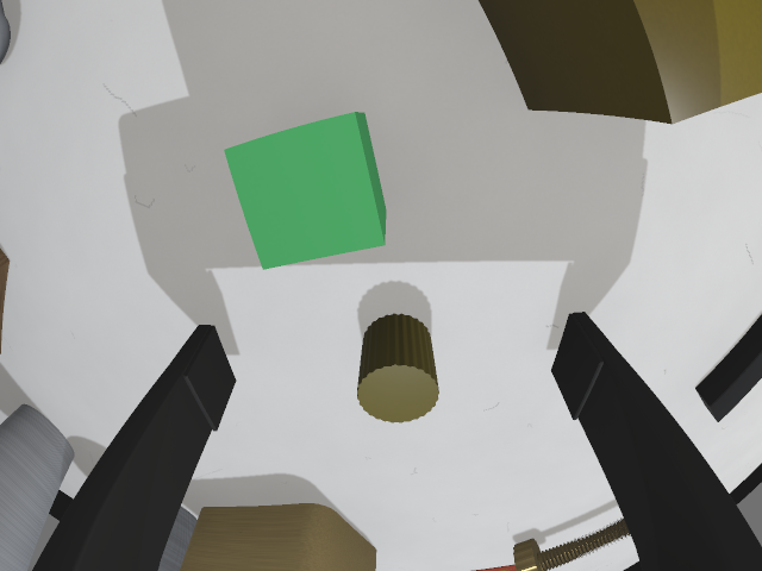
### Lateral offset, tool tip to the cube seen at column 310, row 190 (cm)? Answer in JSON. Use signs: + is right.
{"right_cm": -1.7}

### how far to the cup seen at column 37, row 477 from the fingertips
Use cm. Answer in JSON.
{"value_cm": 23.5}

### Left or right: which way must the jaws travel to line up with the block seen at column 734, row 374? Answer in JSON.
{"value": "right"}

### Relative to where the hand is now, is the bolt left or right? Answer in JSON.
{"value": "right"}

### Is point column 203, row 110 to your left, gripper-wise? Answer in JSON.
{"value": true}

